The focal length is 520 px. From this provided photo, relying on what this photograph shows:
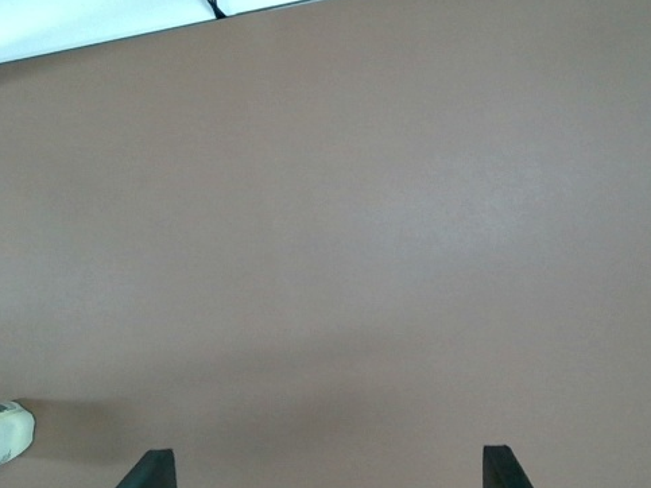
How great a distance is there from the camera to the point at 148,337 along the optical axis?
0.675 m

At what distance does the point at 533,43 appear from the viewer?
629mm

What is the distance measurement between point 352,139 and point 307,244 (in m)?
0.142

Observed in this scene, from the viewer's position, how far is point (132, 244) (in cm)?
68.3

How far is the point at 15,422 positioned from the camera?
25.61 inches

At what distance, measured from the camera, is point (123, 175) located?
688 mm

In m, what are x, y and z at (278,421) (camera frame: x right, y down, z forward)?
(-0.059, 0.222, 0.650)

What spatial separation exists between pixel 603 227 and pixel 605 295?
8.4cm

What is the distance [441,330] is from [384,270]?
0.102m

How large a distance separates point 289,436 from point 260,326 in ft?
0.463

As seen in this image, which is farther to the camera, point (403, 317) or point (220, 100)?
point (220, 100)

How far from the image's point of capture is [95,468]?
2.221 ft

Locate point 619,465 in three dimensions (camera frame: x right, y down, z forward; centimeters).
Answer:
(35.7, 27.0, 59.4)

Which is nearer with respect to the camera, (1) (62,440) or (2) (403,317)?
(2) (403,317)

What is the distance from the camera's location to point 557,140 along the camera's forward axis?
2.036ft

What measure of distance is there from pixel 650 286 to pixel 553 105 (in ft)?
0.818

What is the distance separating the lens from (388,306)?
638 mm

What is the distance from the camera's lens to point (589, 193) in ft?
2.011

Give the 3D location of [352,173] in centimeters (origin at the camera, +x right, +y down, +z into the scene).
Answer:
(3.4, -8.7, 65.1)

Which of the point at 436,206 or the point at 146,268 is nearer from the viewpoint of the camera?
the point at 436,206

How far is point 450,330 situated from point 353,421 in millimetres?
165
